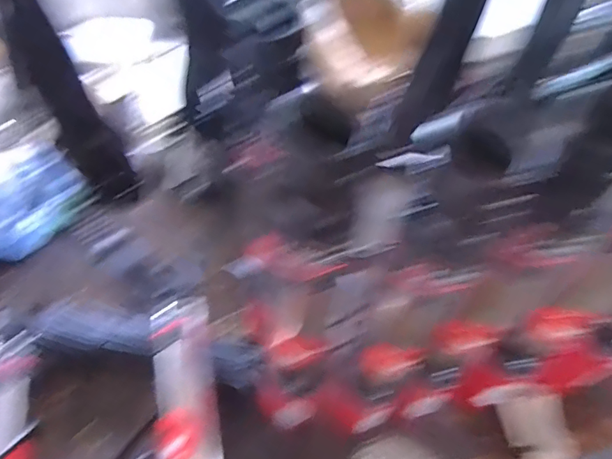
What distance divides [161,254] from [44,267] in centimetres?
18.4

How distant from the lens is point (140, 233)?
0.77 m

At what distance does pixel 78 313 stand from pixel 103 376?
0.10 meters

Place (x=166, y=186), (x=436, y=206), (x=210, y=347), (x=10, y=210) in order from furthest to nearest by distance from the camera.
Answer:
(x=166, y=186) → (x=10, y=210) → (x=210, y=347) → (x=436, y=206)

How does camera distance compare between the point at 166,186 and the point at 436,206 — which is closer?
the point at 436,206

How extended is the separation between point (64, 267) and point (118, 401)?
23.5 centimetres

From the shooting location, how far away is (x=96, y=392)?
0.67m

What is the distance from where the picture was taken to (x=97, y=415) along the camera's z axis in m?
0.65

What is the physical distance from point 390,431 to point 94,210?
0.57 meters

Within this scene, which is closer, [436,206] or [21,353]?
[436,206]

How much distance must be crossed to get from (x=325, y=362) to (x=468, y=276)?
10.16 inches

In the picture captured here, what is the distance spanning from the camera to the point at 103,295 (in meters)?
0.74

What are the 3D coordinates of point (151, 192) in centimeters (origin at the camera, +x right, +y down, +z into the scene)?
(-26.6, -6.3, 81.2)

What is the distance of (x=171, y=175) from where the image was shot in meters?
0.84

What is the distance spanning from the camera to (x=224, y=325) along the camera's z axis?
732 millimetres

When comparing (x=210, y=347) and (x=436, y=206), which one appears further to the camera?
(x=210, y=347)

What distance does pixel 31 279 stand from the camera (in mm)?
746

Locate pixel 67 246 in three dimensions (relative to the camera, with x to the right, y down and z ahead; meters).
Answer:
(-0.385, 0.027, 0.763)

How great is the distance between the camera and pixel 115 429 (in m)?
0.64

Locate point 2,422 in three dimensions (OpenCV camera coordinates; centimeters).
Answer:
(-37.3, 23.8, 58.1)

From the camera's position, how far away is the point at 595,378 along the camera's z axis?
613 millimetres

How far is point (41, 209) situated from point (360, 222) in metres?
0.65

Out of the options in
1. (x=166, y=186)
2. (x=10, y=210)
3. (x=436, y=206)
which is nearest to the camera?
(x=436, y=206)
